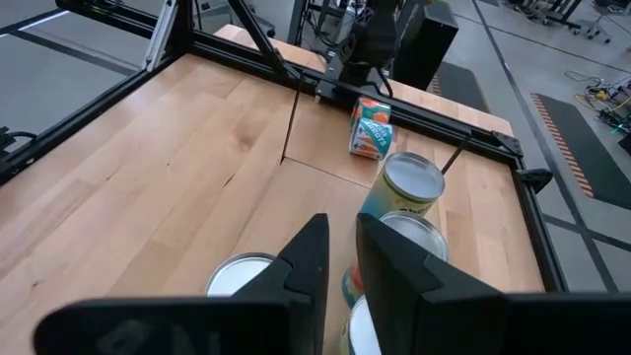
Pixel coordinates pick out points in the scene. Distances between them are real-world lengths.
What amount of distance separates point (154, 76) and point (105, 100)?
108 millimetres

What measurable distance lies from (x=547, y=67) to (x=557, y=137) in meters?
1.887

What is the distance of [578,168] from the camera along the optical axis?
7.985 ft

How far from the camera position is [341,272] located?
34.7cm

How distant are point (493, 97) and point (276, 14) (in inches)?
81.79

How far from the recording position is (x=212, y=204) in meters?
0.419

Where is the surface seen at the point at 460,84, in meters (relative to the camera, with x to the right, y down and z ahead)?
(1.361, -0.871, 2.955)

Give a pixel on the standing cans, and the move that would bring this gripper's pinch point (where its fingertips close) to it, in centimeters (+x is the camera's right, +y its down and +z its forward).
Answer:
(412, 182), offset (9.1, -1.3, 22.2)

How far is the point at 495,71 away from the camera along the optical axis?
342.0 cm

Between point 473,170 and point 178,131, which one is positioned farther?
point 473,170

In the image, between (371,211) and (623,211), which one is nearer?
(371,211)

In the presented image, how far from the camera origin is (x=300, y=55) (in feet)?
2.474

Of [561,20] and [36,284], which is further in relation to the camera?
[561,20]

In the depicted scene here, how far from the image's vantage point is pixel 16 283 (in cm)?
30.5

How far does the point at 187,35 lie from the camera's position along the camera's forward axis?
643 millimetres

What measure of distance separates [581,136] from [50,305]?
3683mm

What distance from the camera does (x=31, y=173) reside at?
0.390 metres

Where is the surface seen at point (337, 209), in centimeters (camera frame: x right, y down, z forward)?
(2.9, 4.0, 40.8)
